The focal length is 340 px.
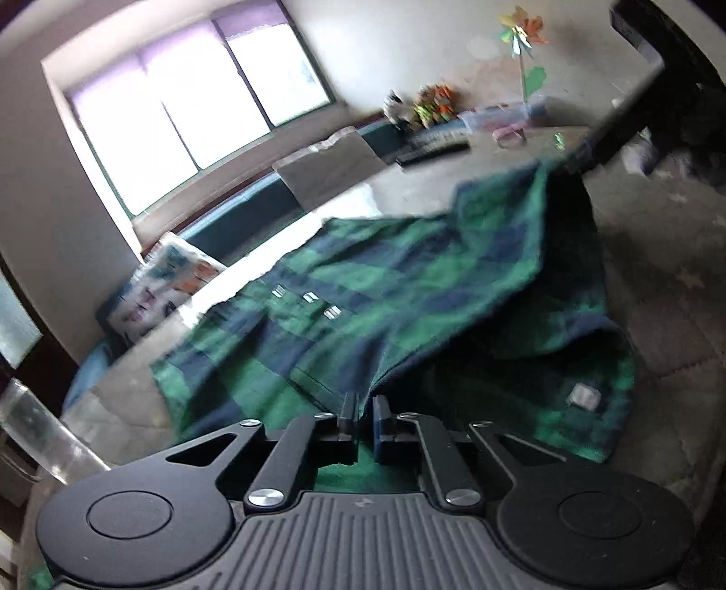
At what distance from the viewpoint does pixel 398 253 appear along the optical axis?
34.3 cm

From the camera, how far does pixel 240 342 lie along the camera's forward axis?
0.33 m

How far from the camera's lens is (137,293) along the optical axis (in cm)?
139.3

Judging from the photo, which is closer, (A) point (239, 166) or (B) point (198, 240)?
(B) point (198, 240)

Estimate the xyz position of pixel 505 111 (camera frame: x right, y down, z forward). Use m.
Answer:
(0.666, -0.989, 1.284)

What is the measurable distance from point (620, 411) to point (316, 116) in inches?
118.19

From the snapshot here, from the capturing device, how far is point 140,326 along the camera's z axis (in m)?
1.32

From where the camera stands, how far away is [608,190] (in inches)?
10.54

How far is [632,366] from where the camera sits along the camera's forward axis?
119 mm

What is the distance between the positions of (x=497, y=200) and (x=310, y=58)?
10.248 feet

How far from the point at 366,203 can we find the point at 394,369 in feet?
1.47

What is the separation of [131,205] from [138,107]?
2.692ft

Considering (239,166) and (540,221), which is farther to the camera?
(239,166)

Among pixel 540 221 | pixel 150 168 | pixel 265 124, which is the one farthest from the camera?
pixel 265 124

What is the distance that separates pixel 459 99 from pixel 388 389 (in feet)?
7.04

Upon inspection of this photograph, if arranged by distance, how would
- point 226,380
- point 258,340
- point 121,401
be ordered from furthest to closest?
1. point 121,401
2. point 258,340
3. point 226,380

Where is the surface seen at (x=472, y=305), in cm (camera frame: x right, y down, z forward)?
(6.5, -0.8, 20.0)

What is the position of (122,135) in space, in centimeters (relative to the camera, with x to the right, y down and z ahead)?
(-189.7, -142.4, 181.5)

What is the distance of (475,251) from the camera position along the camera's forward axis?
27.1 centimetres

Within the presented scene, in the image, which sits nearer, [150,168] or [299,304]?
[299,304]

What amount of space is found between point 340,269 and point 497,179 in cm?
19.6

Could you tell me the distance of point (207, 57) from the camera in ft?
6.28

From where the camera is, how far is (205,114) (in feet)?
6.97
